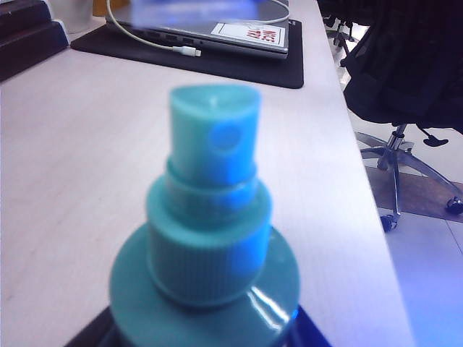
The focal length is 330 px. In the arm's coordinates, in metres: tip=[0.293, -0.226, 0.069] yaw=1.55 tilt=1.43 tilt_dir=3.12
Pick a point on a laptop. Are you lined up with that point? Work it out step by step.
Laptop: at (261, 40)
Spot straight below the gripper: (205, 305)
Gap right in the image ≈ 0.034 m
Gap up in the image ≈ 0.350 m
Image right, in the arm's axes = (cos(yaw), sin(yaw)) = (cos(1.55), sin(1.55)) = (0.021, 1.000)
Image up, in the arm's axes = (-sin(yaw), cos(yaw)) = (-1.000, 0.021)
Move = gap right × image right + gap up × image up = 0.034 × (0.021, 1.000) + 0.350 × (-1.000, 0.021) = (-0.349, 0.041) m
New position = tip + move = (0.293, -0.226) + (-0.349, 0.041) = (-0.056, -0.185) m
Length of the move = √((-0.349)² + 0.041²) = 0.351 m
Lined up (within 0.02 m)? 0.351 ≥ 0.02, so no
